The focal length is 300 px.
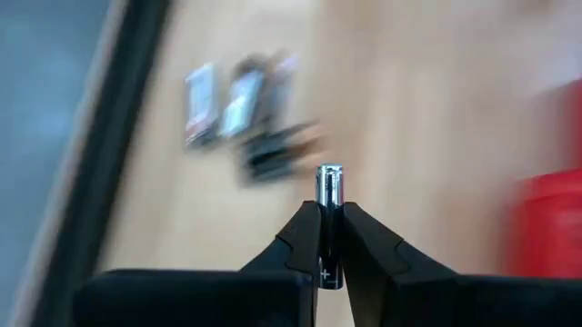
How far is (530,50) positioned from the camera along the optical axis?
219mm

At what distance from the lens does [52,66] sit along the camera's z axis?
0.581 feet

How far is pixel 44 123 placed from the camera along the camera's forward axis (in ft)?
0.558

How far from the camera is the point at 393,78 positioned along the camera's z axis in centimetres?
20.4

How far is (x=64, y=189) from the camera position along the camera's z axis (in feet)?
0.529

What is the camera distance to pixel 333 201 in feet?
0.298

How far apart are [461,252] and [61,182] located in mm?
243

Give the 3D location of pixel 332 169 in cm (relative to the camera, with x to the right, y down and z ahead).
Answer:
(1.2, 0.1, 9.1)

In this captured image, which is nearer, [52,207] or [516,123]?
[52,207]

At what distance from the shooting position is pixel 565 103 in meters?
0.214

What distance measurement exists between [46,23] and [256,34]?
132 millimetres

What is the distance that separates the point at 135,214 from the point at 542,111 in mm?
284

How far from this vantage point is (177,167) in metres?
0.180

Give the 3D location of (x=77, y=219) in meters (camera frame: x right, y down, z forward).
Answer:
(-0.117, 0.029, 0.159)

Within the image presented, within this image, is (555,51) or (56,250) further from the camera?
(555,51)

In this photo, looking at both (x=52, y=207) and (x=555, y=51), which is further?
(x=555, y=51)

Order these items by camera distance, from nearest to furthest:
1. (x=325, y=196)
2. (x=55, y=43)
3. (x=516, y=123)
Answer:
(x=325, y=196) → (x=55, y=43) → (x=516, y=123)

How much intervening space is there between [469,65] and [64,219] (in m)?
0.277

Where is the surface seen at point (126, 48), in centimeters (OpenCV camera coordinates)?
(-10.2, -7.2, 17.9)

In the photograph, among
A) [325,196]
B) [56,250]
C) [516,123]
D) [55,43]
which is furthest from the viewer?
[516,123]

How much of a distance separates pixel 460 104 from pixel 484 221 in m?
0.081

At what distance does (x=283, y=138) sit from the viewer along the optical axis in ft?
0.588

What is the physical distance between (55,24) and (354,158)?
0.681 ft
